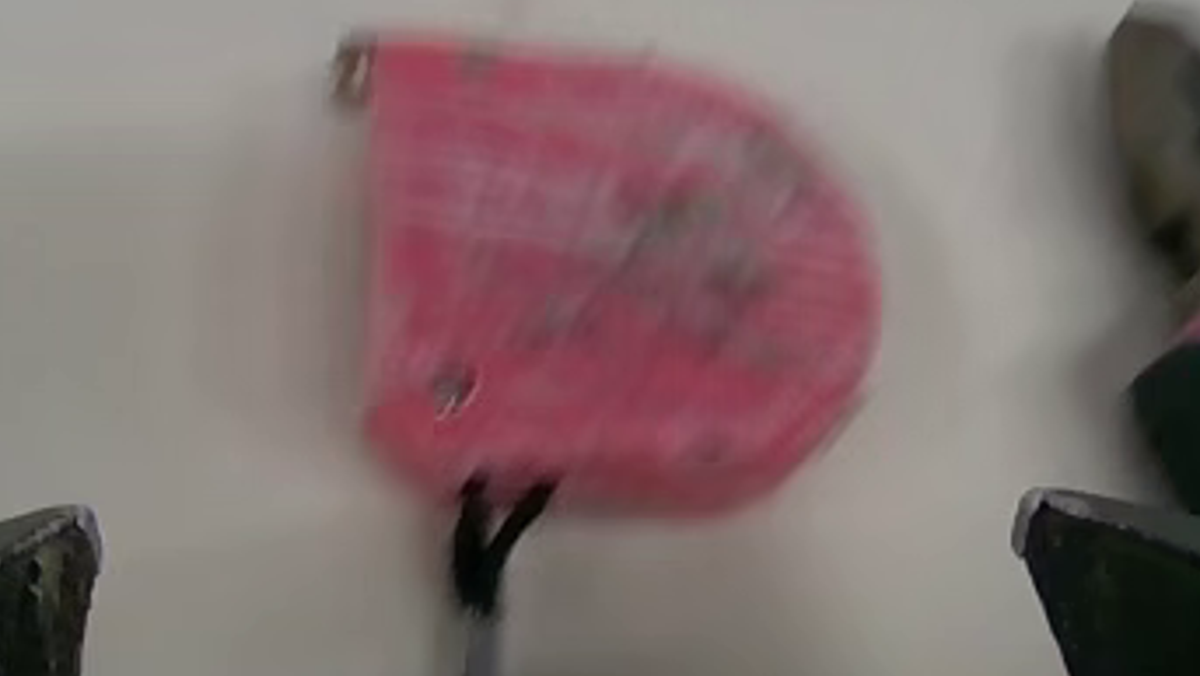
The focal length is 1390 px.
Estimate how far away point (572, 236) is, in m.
0.149
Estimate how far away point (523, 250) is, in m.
0.148
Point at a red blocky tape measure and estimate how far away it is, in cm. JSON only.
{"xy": [624, 281], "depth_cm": 14.7}
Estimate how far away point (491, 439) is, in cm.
13.4
